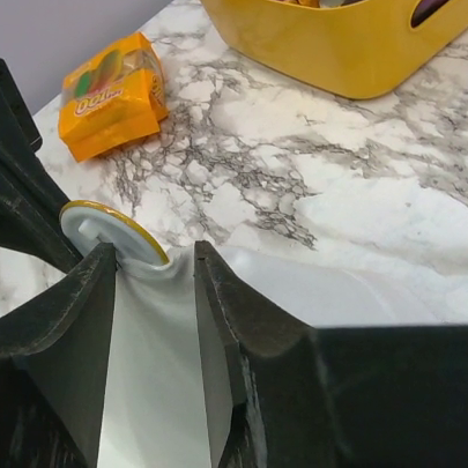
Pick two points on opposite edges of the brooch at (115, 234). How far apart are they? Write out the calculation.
Real span ≈ 3.6 cm
Edge pixels: (60, 220), (160, 247)
Span in the image = √((160 − 60)² + (247 − 220)²) = 104 px
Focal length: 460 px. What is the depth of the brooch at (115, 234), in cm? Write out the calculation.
Depth = focal length × real span / span in the image = 460 × 3.6 / 104 = 15.9 cm
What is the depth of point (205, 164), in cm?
49.8
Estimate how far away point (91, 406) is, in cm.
10.1
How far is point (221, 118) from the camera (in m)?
0.54
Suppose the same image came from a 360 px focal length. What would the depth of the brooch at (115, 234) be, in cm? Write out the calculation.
Depth = focal length × real span / span in the image = 360 × 3.6 / 104 = 12.5 cm
